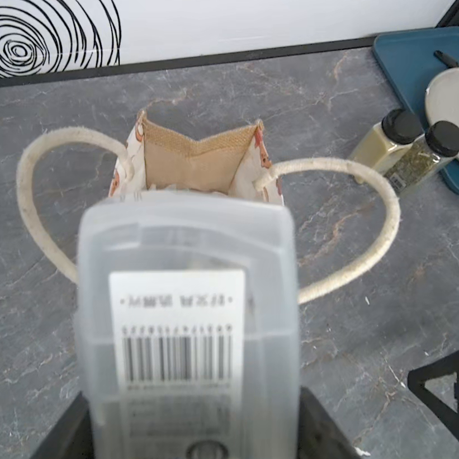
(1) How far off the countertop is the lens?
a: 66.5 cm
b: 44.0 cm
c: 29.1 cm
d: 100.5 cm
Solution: b: 44.0 cm
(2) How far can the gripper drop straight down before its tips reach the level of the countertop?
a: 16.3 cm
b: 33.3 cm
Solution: b: 33.3 cm
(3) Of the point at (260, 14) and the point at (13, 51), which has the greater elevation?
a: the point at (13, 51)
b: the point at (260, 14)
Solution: b: the point at (260, 14)
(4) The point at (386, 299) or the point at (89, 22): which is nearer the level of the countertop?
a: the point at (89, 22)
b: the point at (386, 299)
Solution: b: the point at (386, 299)
